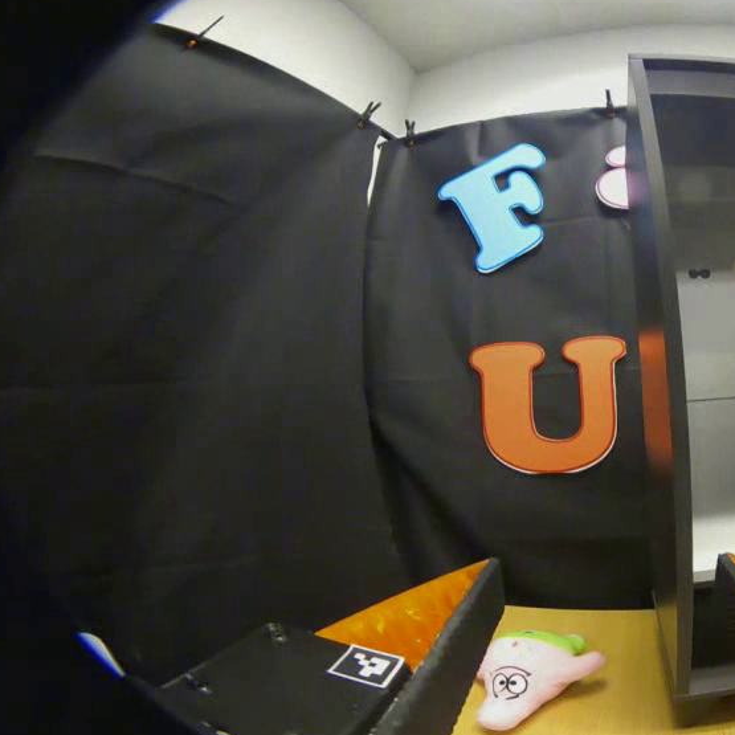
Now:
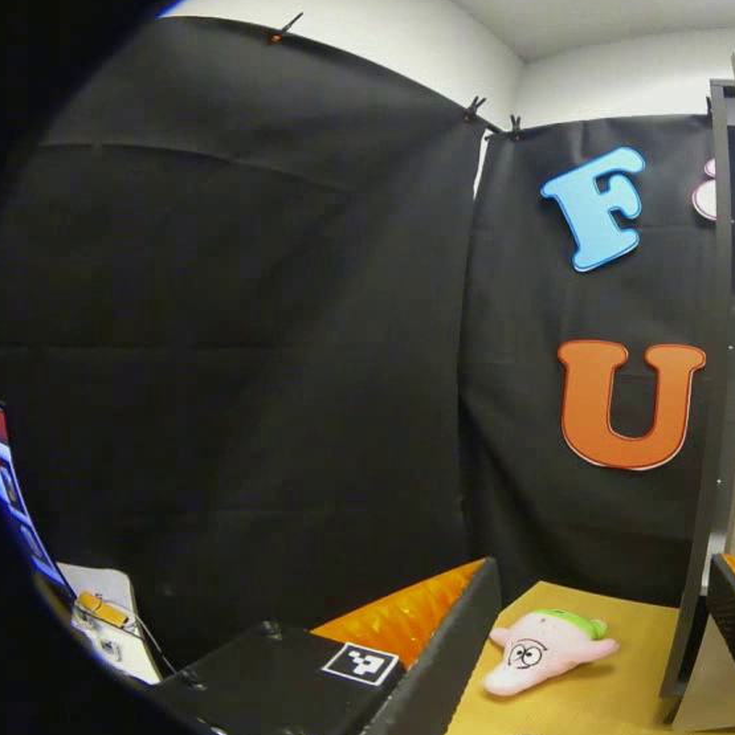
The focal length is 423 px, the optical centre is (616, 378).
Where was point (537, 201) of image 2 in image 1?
[434, 205]
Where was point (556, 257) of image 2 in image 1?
[458, 261]
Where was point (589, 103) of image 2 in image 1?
[485, 105]
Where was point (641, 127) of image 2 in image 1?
[539, 124]
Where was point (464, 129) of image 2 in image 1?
[357, 135]
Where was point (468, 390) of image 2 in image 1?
[379, 410]
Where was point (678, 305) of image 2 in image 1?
[591, 296]
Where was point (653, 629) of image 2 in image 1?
[631, 636]
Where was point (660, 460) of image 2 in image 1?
[593, 459]
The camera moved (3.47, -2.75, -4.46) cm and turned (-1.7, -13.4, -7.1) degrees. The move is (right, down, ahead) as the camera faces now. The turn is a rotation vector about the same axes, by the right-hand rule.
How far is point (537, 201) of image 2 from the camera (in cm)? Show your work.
In image 1: (434, 205)
Lens distortion: too large to triangulate
Depth ≈ 92.2 cm
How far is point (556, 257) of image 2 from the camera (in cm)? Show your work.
In image 1: (458, 261)
Lens distortion: too large to triangulate
Depth ≈ 89.4 cm
